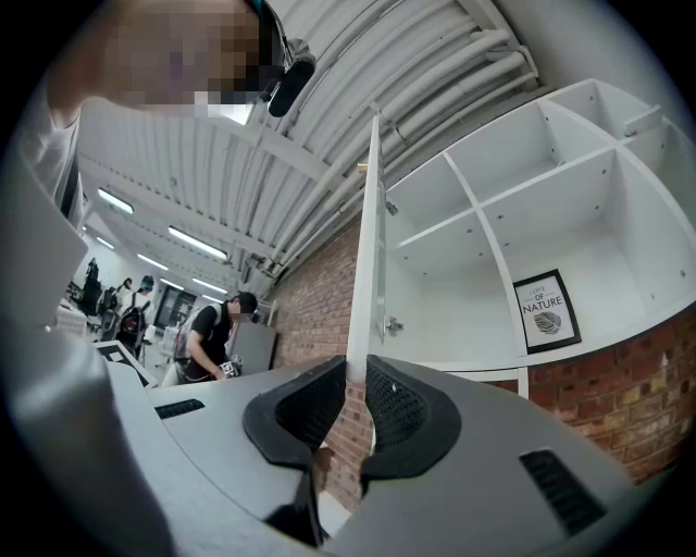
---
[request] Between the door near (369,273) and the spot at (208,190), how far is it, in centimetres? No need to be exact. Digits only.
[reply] 287
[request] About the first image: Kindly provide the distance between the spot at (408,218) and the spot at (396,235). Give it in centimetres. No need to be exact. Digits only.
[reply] 20
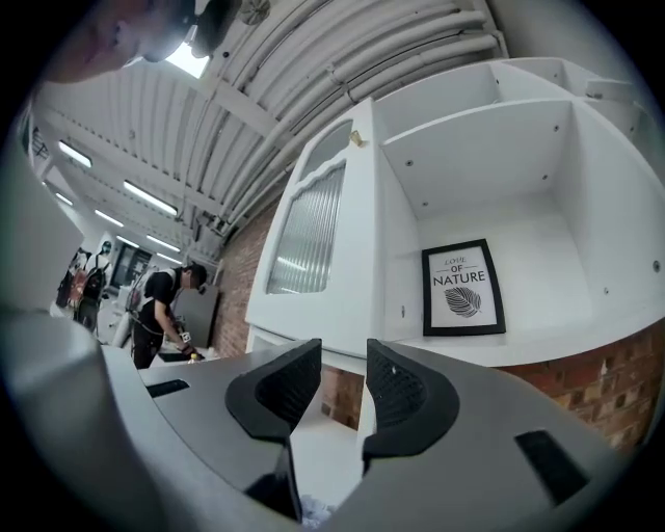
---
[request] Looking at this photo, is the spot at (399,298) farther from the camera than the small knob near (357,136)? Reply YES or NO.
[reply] NO
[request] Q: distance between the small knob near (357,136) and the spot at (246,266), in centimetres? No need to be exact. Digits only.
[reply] 155
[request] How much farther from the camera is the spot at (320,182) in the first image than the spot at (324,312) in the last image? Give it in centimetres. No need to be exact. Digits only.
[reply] 108
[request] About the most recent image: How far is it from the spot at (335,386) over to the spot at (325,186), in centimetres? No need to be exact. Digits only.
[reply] 57
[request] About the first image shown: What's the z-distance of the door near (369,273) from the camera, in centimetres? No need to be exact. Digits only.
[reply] 13
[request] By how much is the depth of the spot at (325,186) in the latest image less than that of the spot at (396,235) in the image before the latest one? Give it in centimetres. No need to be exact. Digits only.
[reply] 28
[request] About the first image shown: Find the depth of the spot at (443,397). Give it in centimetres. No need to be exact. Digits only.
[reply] 6
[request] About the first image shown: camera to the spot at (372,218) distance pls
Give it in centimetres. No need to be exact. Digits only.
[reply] 14
